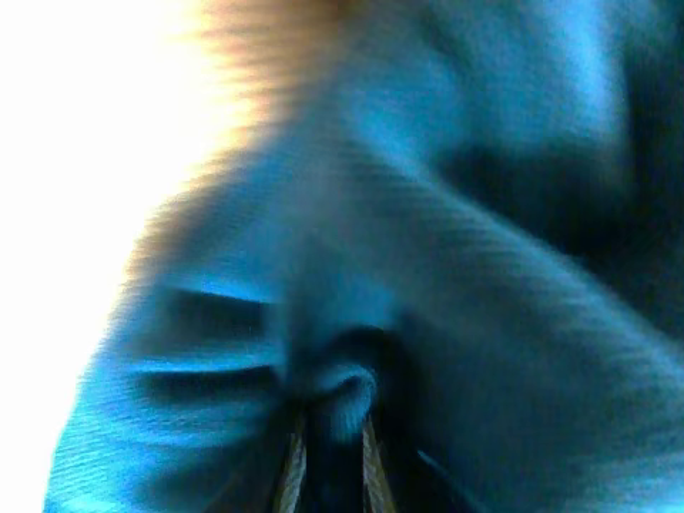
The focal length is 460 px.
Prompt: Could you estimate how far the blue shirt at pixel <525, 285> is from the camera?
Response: 8 cm.

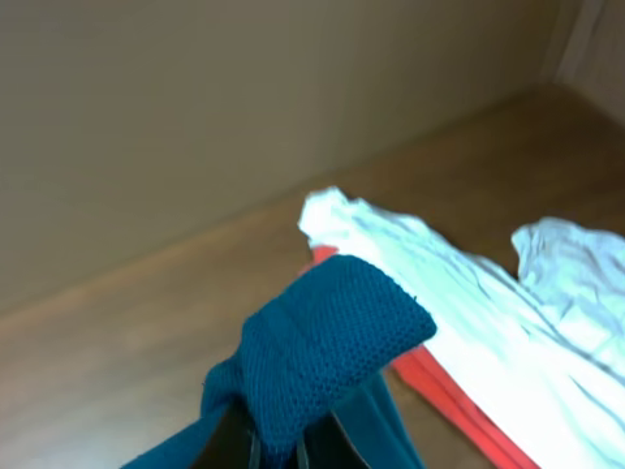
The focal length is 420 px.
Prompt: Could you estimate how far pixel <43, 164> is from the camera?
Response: 54 cm.

